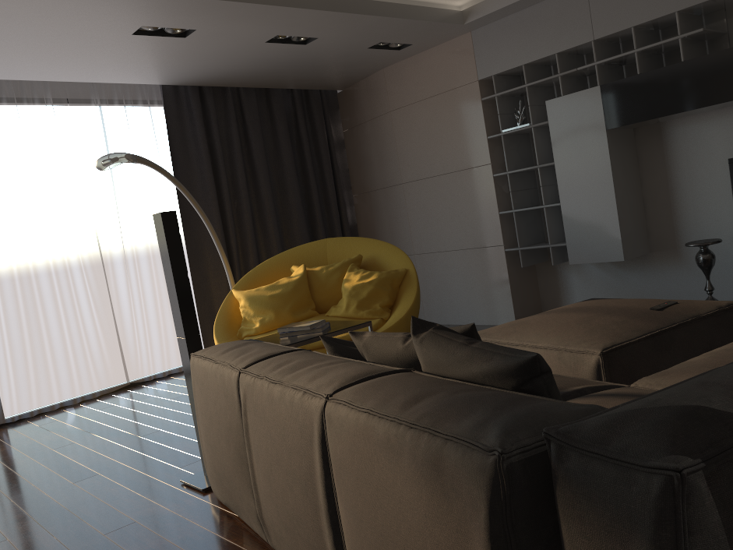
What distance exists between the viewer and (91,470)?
153 inches

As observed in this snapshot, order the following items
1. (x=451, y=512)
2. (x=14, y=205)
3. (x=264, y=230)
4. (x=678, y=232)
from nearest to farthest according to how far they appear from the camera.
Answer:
(x=451, y=512), (x=678, y=232), (x=14, y=205), (x=264, y=230)

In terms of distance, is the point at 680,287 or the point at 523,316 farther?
the point at 523,316

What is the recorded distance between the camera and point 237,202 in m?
6.62

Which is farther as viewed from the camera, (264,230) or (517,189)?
(264,230)

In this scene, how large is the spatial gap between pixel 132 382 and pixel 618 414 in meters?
5.75

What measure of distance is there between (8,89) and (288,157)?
2397 millimetres

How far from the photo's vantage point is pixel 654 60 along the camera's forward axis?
15.3ft

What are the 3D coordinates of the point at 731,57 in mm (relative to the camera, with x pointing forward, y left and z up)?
(4032, -2249, 1347)

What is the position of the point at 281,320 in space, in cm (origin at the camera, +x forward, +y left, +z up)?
(492, 59, -32)

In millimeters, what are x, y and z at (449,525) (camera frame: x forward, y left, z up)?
(1251, -151, -460)

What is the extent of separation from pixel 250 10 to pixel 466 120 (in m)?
2.17

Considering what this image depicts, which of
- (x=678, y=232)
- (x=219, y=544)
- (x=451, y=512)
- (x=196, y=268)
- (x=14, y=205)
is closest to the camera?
(x=451, y=512)

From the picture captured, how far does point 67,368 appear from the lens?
19.0 feet

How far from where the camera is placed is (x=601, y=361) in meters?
2.81

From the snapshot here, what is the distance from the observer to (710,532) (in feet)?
2.93

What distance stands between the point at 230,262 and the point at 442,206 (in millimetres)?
2031

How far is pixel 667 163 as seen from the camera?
486 cm

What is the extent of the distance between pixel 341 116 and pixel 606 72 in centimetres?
330

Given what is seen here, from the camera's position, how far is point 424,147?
20.6 feet

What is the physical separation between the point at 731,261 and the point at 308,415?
12.9 feet

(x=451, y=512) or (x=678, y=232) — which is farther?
(x=678, y=232)

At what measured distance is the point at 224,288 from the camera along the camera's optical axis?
6372 mm
